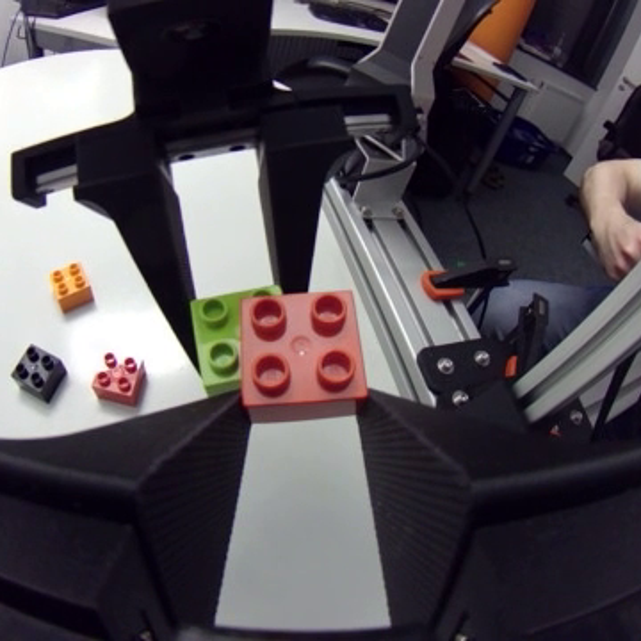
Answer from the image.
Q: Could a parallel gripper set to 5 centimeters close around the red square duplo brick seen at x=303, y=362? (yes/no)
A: Yes
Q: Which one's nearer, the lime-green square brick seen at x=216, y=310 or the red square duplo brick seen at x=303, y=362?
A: The red square duplo brick
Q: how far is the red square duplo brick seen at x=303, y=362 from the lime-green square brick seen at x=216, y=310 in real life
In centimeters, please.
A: 4.1 centimeters
